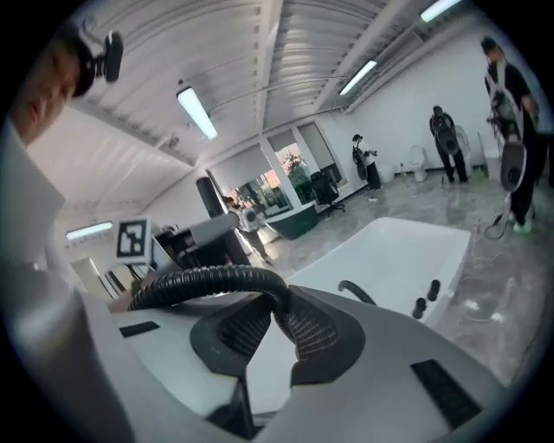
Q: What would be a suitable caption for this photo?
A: A fisheye view from a gripper shows people working in a bright room with bathroom fixtures.
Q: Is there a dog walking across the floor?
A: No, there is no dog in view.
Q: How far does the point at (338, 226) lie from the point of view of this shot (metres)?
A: 2.60 m
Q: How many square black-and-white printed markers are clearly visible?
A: One.
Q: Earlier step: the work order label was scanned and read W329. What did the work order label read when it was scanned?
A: The work order label read W329.
